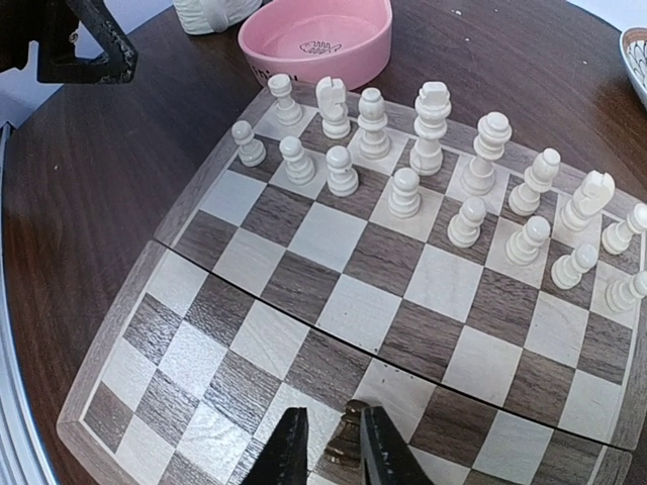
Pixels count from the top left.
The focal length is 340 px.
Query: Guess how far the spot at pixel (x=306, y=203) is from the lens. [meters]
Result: about 0.179 meters
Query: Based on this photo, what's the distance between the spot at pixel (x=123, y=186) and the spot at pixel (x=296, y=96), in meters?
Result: about 0.157 meters
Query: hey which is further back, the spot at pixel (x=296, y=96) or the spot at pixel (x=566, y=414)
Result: the spot at pixel (x=296, y=96)
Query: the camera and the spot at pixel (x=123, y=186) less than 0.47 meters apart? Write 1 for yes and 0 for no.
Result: 1
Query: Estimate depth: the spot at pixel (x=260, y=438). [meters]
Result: about 0.133 meters
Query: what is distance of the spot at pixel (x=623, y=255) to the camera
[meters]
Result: about 0.138 meters
